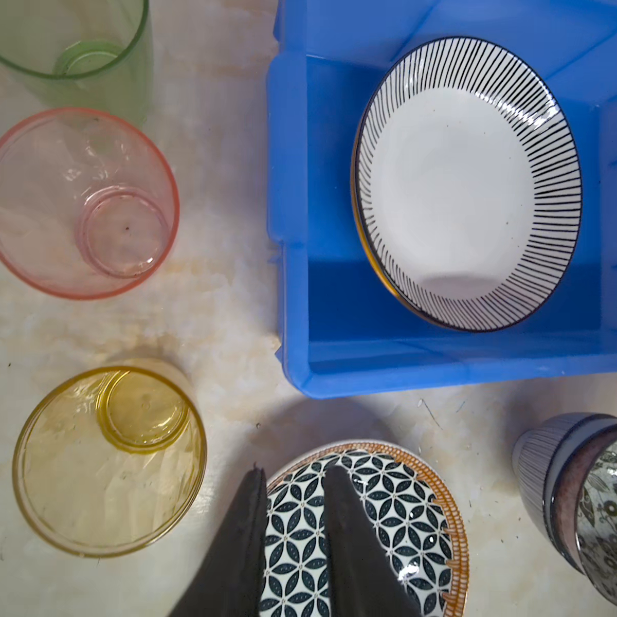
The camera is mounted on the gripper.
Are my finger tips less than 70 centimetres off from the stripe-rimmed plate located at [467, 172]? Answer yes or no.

yes

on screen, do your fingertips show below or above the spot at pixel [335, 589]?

above

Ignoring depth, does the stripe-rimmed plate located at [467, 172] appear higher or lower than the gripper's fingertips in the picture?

higher

